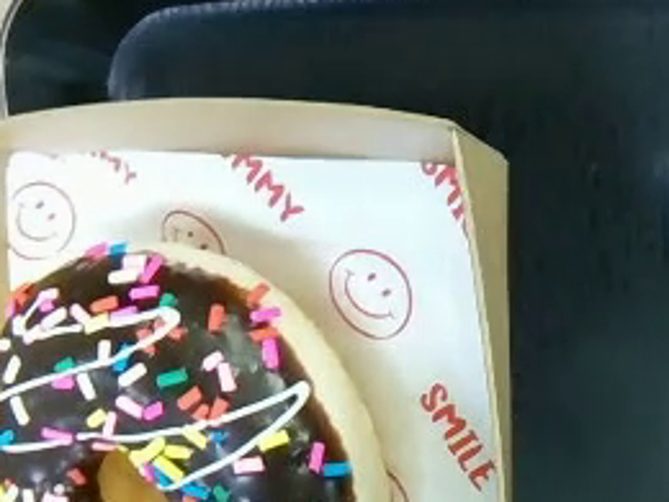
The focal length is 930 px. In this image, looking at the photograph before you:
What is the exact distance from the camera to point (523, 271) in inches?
9.21

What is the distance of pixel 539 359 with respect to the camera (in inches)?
9.45

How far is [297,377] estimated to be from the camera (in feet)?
0.467

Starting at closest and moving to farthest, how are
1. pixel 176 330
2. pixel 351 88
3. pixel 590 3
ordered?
pixel 176 330 → pixel 590 3 → pixel 351 88

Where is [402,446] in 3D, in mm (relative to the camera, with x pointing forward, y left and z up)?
(154, -11, -33)

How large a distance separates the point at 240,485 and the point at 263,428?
0.011 meters

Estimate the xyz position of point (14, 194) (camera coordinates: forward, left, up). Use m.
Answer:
(0.178, 0.064, 0.012)

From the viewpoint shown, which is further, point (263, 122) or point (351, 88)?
point (351, 88)

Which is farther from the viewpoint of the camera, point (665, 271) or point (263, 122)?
point (665, 271)

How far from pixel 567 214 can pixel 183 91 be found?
10.5cm

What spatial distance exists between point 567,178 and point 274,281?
98mm

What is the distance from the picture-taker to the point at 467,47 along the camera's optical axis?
8.72 inches

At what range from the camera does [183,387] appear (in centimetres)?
14.8

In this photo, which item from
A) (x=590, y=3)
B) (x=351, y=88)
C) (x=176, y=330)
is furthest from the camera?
(x=351, y=88)

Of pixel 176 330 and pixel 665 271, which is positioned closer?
pixel 176 330

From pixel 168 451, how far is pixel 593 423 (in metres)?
0.135

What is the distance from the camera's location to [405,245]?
0.148 meters

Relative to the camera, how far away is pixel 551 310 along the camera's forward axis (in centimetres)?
23.5

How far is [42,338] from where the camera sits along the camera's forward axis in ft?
0.523

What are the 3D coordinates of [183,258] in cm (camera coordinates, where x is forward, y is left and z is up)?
(15.4, 2.5, -0.1)

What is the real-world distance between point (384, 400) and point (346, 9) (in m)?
0.111

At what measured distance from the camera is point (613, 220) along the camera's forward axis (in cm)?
22.5

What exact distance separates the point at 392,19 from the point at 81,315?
0.111m
